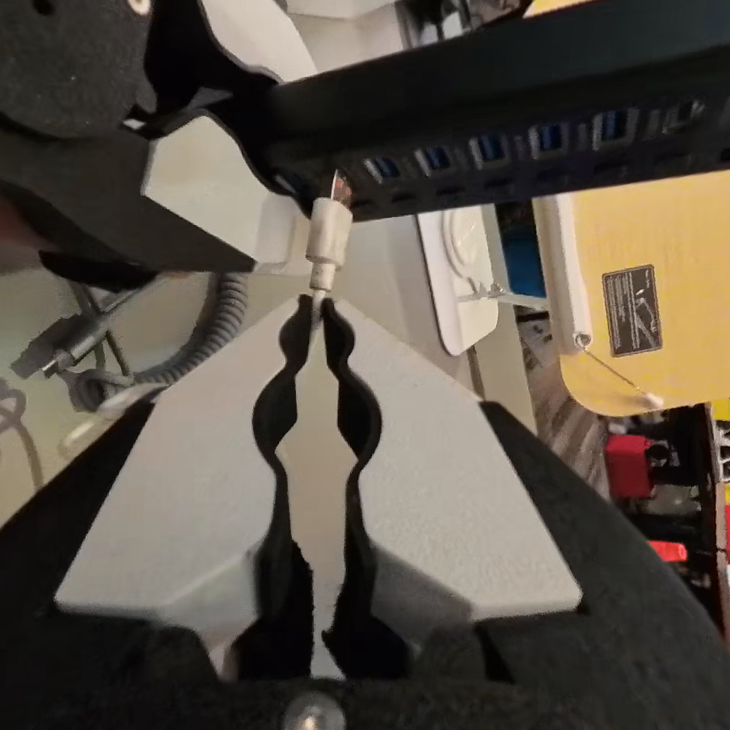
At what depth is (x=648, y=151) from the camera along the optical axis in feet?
0.439

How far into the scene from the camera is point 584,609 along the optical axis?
0.217 feet

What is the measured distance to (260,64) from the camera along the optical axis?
14.1 centimetres

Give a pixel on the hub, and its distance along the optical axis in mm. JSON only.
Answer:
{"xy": [654, 103], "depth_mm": 116}

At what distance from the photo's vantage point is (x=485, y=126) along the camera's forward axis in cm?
12.5

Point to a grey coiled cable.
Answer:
[210, 338]

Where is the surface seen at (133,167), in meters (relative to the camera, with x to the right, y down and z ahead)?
(-0.049, -0.041, 0.108)

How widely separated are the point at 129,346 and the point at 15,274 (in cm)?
5.8

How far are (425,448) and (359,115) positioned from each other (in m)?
0.087

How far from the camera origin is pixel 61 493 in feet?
0.246

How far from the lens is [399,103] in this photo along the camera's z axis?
5.00 inches

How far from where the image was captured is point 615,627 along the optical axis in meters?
0.064

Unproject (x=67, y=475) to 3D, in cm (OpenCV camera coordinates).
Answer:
(-4.5, 1.7, 7.8)

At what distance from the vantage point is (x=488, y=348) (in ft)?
2.101
